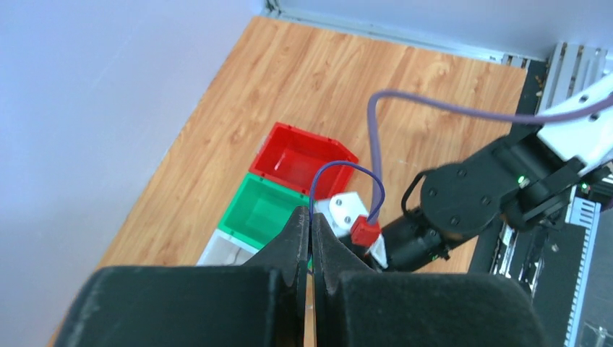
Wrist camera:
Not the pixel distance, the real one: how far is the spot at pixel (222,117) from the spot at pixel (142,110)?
0.177 m
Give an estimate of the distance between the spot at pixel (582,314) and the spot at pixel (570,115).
0.402 m
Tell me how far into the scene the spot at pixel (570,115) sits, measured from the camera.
0.263 m
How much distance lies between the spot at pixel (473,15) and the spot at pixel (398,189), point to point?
0.442 m
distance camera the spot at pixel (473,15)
0.699 m
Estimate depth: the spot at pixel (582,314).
0.483 m
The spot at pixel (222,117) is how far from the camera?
0.768 m
